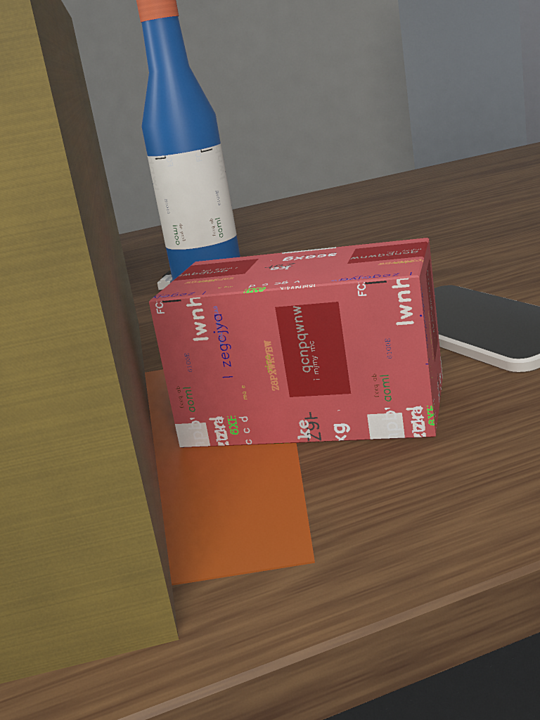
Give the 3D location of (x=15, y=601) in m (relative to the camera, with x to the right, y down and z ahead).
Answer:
(-0.080, 0.076, 0.273)

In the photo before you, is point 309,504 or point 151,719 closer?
point 151,719

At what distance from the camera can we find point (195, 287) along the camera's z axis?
16.30 inches

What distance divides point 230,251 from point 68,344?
1.529 feet

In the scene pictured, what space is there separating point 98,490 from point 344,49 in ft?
11.01

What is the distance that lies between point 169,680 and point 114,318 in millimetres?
125

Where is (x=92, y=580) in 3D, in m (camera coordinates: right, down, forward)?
(-0.057, 0.070, 0.276)

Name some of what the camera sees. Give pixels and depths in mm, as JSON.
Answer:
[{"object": "phone", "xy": [489, 328], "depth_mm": 501}]

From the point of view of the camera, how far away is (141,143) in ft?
12.82

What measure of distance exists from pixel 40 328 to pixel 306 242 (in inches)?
23.98

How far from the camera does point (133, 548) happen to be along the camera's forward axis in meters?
0.28

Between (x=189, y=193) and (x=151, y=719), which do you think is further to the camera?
(x=189, y=193)

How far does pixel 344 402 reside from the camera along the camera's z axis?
401 mm

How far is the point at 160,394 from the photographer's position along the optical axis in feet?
1.66

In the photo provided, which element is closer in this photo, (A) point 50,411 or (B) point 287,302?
(A) point 50,411

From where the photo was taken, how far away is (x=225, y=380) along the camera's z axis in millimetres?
411

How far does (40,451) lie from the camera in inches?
10.22

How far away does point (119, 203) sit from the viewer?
408.1 cm
